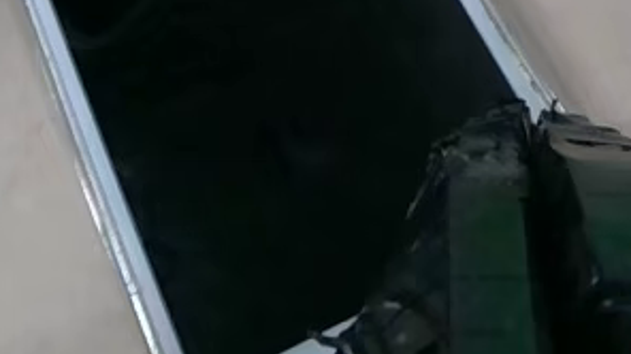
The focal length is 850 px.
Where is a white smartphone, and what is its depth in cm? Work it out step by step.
Position in the image: (267, 28)
Edges: (80, 160), (482, 0)
Span in pixels = sqrt((482 - 80)**2 + (160 - 0)**2) = 433 px
True span ~ 5.7 cm
Distance from the camera = focal length * true span / span in pixels = 850 * 5.7 / 433 = 11.2 cm
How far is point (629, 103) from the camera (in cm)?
11.5
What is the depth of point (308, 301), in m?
0.099
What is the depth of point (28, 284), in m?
0.106
